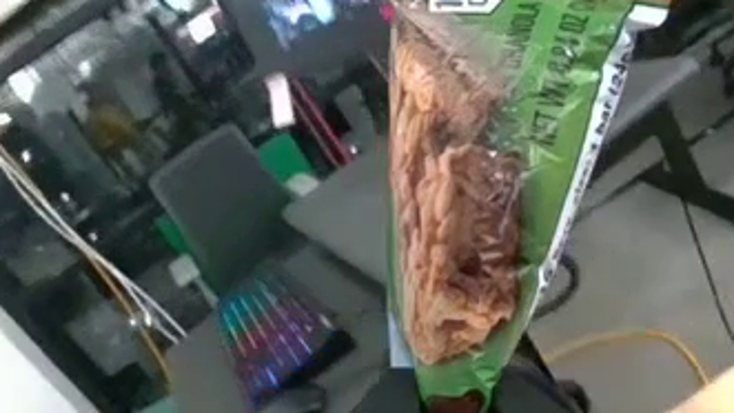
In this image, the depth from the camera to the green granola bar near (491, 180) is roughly 0.3 ft.
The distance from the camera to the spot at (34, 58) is 10.3 ft.
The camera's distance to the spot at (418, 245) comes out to 0.3 ft.
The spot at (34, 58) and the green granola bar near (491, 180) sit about 11.3 ft from each other.
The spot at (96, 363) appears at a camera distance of 11.3 ft.
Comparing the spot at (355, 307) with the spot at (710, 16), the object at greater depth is the spot at (710, 16).
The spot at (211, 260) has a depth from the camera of 9.5 ft.
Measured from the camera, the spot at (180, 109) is 10.9 ft away.
